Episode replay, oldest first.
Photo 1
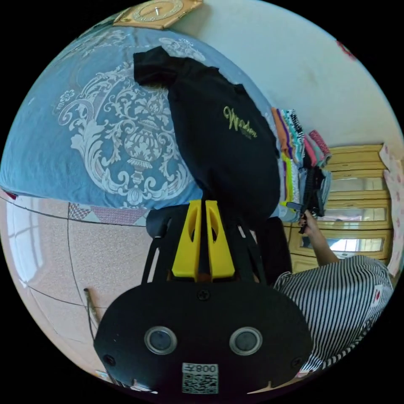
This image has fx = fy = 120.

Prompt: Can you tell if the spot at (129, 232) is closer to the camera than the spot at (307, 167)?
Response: yes

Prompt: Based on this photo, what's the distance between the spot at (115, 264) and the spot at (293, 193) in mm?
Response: 1717

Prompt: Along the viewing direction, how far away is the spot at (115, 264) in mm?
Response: 736

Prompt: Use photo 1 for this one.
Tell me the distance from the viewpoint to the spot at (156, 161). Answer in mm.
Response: 270

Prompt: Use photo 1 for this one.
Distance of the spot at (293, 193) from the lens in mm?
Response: 937

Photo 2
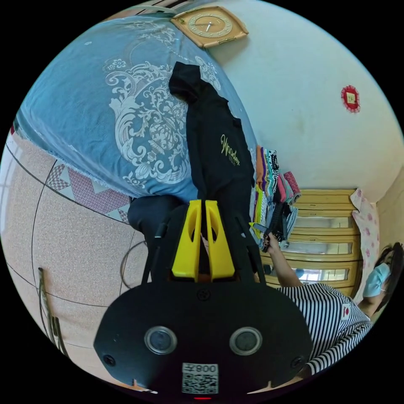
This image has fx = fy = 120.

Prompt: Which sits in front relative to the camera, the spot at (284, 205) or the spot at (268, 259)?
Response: spot at (284, 205)

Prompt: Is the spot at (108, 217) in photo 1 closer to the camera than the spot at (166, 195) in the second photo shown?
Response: no

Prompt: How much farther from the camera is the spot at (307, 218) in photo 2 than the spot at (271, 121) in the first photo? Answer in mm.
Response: 1006

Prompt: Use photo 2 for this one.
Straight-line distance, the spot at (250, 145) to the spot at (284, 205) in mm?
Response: 1116

